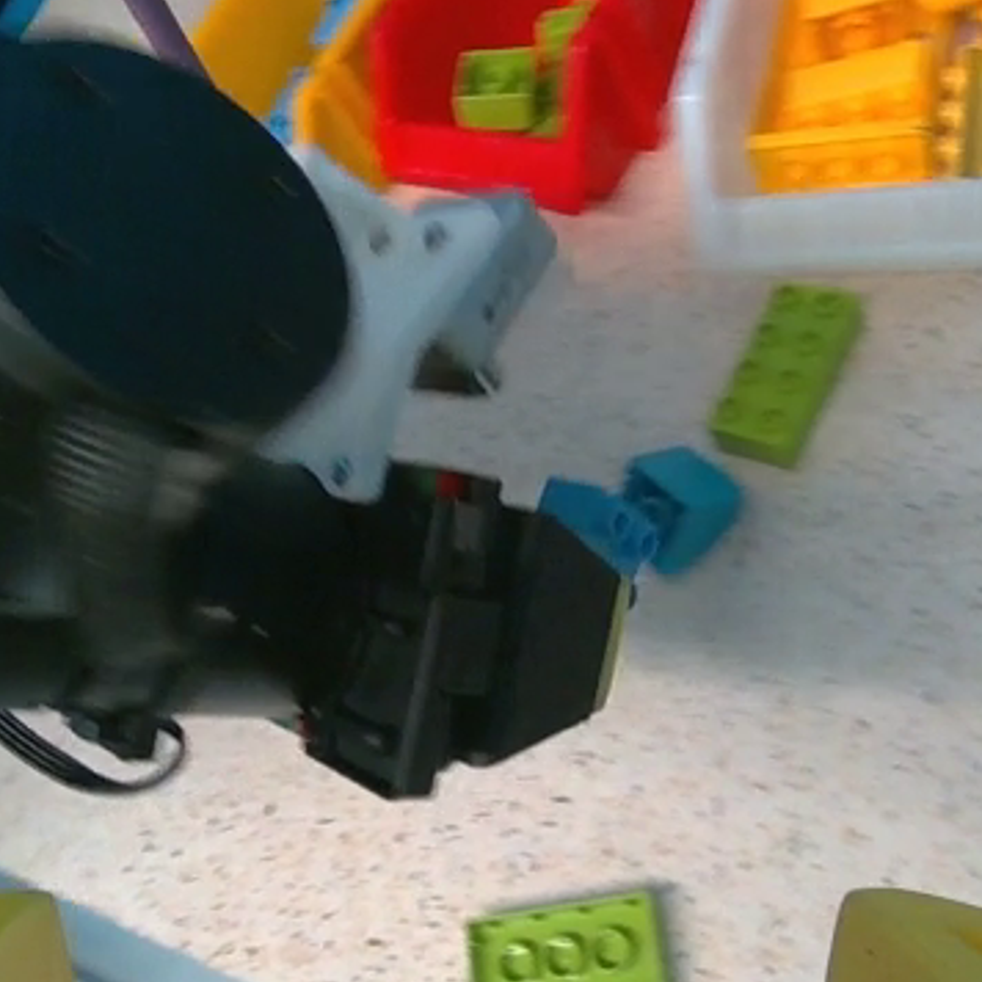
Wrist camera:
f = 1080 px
Question: what sideways direction should the green brick near (784, 379) move in to be centred in the image horizontally?
Answer: left

Question: Is the green brick near (784, 379) wider than what fits between fingers that open to 1.9 centimeters? Answer yes or no.
Answer: Yes

